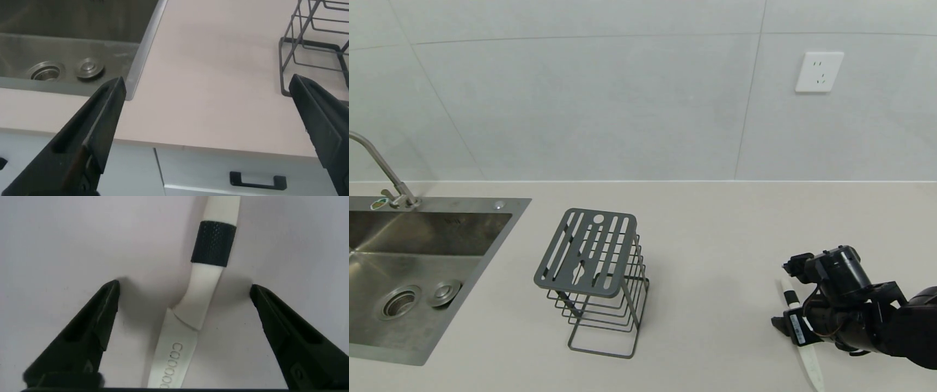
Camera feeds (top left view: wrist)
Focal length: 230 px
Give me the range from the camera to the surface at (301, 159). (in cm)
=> 31.6 cm
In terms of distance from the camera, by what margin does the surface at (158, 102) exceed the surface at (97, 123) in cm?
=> 28.2 cm
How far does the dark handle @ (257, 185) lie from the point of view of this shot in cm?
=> 42.9 cm
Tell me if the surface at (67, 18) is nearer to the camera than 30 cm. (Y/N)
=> N
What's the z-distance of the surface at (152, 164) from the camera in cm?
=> 43.2 cm
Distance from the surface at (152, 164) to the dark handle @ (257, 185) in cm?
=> 20.8 cm
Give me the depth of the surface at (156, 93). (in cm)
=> 38.9 cm
